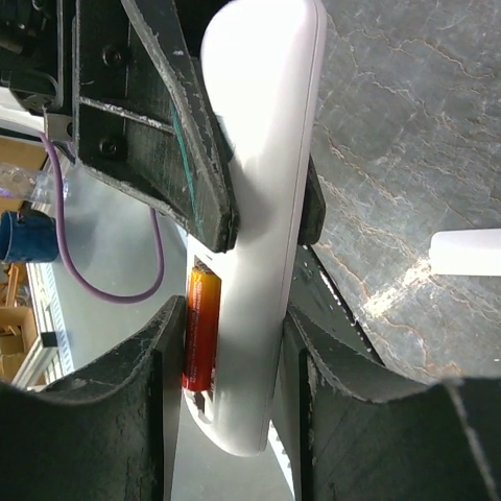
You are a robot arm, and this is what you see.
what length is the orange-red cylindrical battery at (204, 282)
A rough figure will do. About 4 centimetres, I think.
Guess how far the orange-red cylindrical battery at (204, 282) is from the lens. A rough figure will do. Roughly 12 centimetres.
